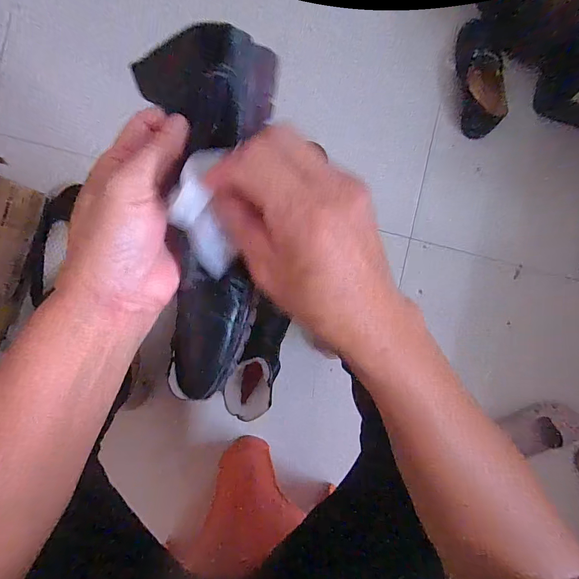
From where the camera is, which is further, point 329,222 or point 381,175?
point 381,175

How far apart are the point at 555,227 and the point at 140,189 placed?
3.468 feet

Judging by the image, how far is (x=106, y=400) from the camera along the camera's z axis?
212 millimetres

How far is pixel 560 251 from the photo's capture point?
895 millimetres

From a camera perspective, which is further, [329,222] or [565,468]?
[565,468]

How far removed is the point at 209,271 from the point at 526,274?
1029mm

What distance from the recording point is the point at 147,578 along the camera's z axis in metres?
0.329

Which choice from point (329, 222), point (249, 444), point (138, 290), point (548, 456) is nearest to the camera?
point (329, 222)

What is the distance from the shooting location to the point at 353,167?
889 mm

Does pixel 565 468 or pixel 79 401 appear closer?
pixel 79 401

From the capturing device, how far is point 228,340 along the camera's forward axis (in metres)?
0.204

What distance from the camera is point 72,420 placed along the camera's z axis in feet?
0.650

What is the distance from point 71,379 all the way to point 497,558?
256 millimetres

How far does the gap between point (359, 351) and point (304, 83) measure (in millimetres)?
884

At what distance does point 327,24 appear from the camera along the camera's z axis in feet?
2.643

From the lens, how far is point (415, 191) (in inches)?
31.05

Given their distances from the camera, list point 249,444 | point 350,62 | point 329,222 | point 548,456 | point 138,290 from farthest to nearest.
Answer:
point 350,62 > point 548,456 > point 249,444 > point 138,290 > point 329,222

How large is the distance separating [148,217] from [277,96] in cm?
84.3

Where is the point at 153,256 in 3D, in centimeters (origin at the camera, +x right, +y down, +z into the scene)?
(-7.1, -1.7, 18.7)

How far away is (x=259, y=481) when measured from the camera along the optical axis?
1.927ft

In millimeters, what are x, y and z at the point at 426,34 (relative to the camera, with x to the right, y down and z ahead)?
(286, -534, 744)

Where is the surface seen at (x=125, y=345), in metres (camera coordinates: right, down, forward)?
(-0.091, 0.031, 0.198)

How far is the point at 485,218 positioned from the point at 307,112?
51.4 cm
